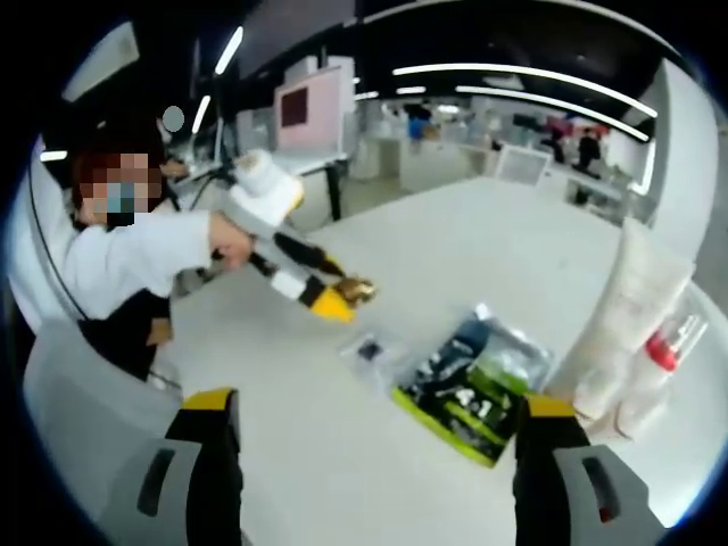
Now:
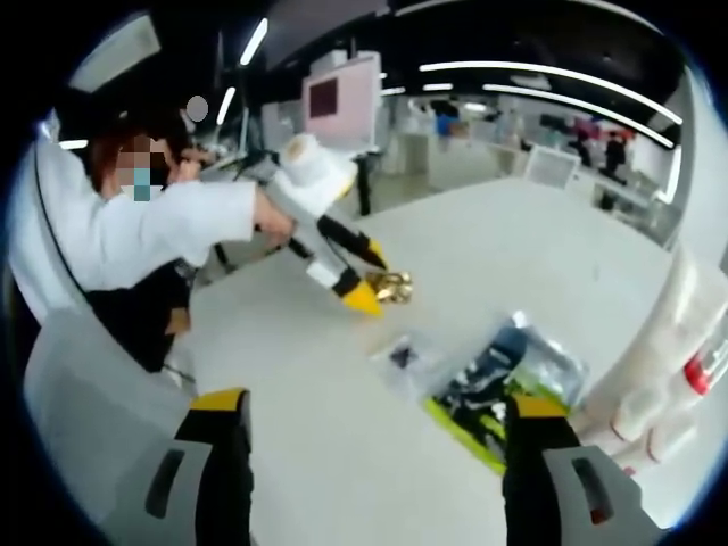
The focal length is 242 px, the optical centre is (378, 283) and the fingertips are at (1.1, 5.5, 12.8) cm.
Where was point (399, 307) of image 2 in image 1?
[365, 307]
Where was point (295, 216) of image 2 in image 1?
[253, 231]
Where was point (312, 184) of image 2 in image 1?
[268, 198]
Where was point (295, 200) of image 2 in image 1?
[252, 215]
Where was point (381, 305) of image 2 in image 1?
[350, 306]
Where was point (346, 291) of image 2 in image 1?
[312, 300]
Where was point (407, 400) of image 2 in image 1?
[376, 392]
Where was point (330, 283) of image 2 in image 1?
[296, 294]
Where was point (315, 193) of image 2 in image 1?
[271, 207]
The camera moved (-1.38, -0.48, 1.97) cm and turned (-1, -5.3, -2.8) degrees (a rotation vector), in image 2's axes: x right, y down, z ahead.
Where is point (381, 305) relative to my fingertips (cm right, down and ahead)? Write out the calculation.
Match in image 1: (350, 306)
Lens distortion: too large to triangulate
Depth by eye ≈ 29.0 cm
Right of the camera = (x − centre x) × depth / focal length = (381 − 378) × 29.0 / 242 = 0.4 cm
Down from the camera = (y − centre y) × depth / focal length = (305 − 283) × 29.0 / 242 = 2.6 cm
Offset = (right, down, depth) − fingertips = (0.4, 2.6, 29.0) − (1.1, 5.5, 12.8) = (-0.7, -2.9, 16.2) cm
Between the fingers? no
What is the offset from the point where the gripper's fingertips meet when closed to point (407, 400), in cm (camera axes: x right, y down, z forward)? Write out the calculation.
Match in image 1: (376, 392)
Lens distortion: too large to triangulate
Depth by eye ≈ 19.3 cm
Right of the camera ≈ 2.5 cm
Down from the camera ≈ 10.2 cm
Offset = (right, down, depth) − fingertips = (2.5, 10.2, 19.3) − (1.1, 5.5, 12.8) = (1.4, 4.7, 6.5) cm
Between the fingers? no
